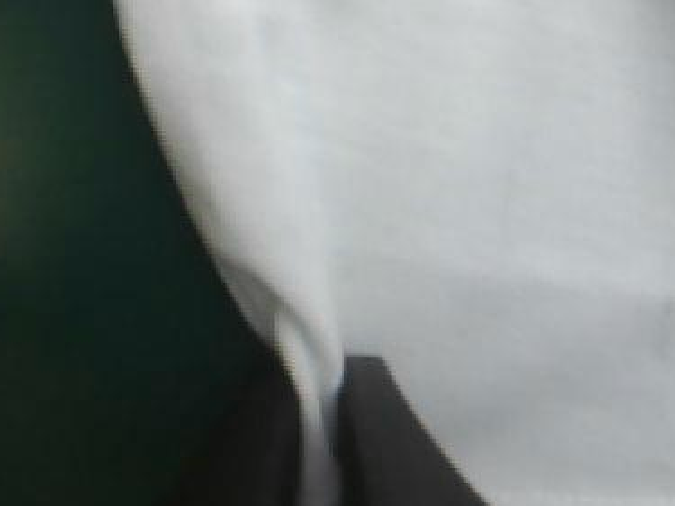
From the viewpoint of this photo, the surface at <422, 218> is 110 mm away.
In this image, the surface at <483, 319> is behind the surface at <431, 488> by roughly 28 mm.
For the surface at <380, 357> versus the surface at <276, 449>, the deeper object is the surface at <380, 357>.
From the viewpoint of this photo, the surface at <557, 180> is 111 mm away.
